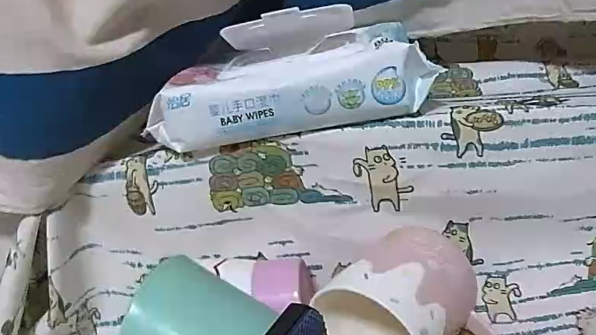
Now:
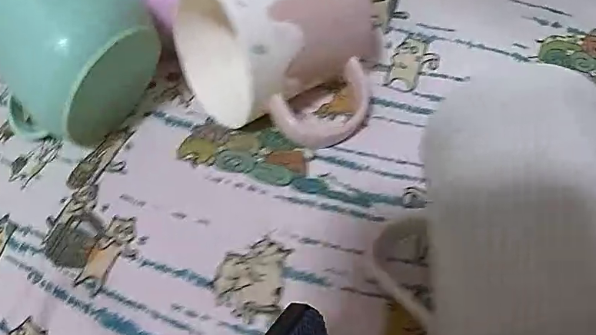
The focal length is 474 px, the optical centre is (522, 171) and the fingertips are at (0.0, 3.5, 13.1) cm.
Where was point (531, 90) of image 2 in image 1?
out of view
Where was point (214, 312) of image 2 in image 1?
out of view
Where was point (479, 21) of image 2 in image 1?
[541, 245]
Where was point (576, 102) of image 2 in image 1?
out of view
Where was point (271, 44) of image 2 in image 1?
[429, 325]
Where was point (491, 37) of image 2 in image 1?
[553, 254]
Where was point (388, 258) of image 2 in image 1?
out of view
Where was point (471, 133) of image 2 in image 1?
out of view
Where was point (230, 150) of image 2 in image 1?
out of view
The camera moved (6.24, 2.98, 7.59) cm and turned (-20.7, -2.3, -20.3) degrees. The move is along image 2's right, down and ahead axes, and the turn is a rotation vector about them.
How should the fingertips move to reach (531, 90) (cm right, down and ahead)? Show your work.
Same point in image 1: out of view, so can't triangulate
Estimated depth ≈ 16.8 cm
Right of the camera = (x - centre x) × depth / focal length = (531 - 522) × 16.8 / 474 = 0.3 cm
Down from the camera = (y - centre y) × depth / focal length = (90 - 171) × 16.8 / 474 = -2.9 cm
Offset = (right, down, depth) - fingertips = (0.3, -2.9, 16.8) - (0.0, 3.5, 13.1) = (0.3, -6.4, 3.7) cm
Would closing now pinch that exact spot? no
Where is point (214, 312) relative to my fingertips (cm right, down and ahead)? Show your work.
Same point in image 1: out of view, so can't triangulate
Estimated depth ≈ 14.5 cm
Right of the camera ≈ -11.6 cm
Down from the camera ≈ 5.3 cm
Offset = (right, down, depth) - fingertips = (-11.6, 5.3, 14.5) - (0.0, 3.5, 13.1) = (-11.6, 1.8, 1.4) cm
Would closing now pinch that exact spot? no
